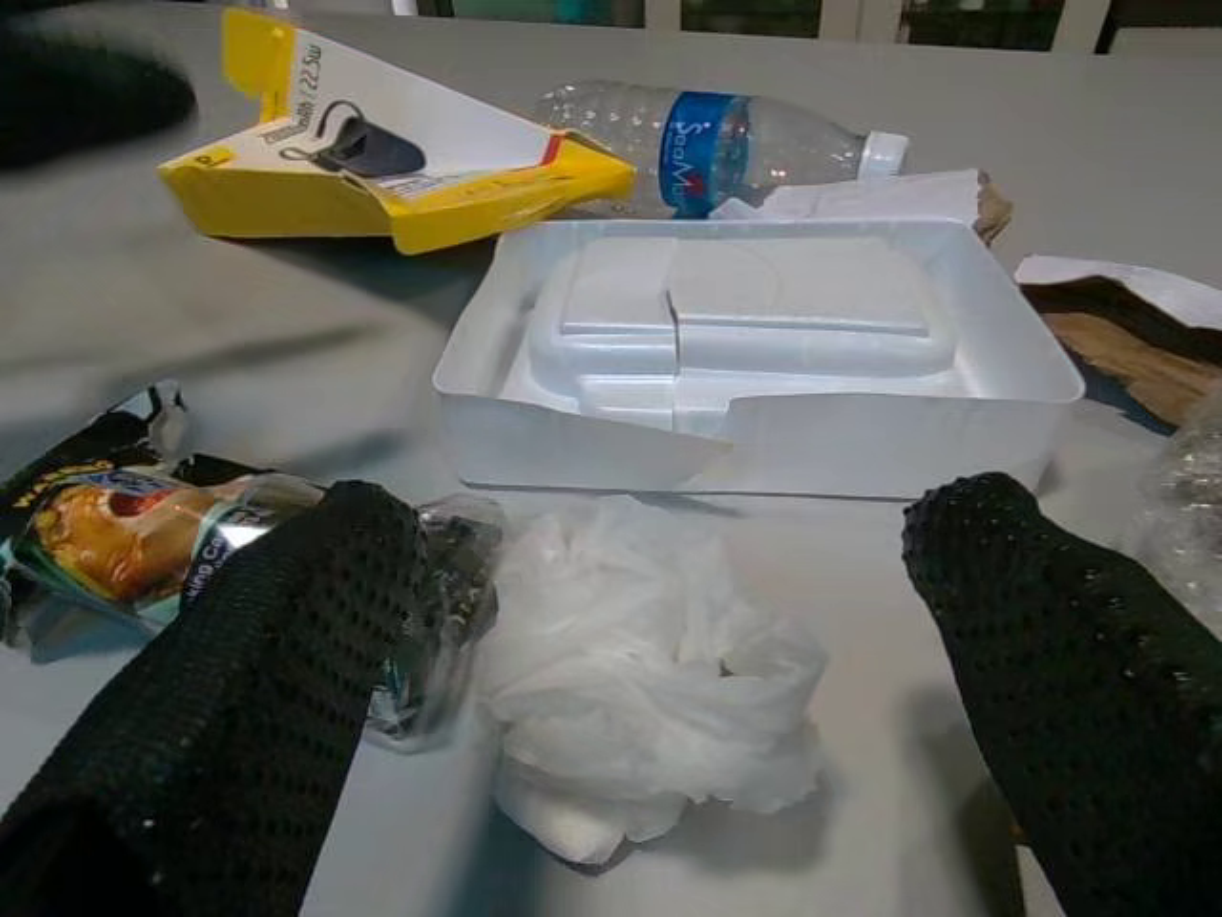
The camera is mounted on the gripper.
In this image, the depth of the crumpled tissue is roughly 114 mm.
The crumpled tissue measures 52 mm across.
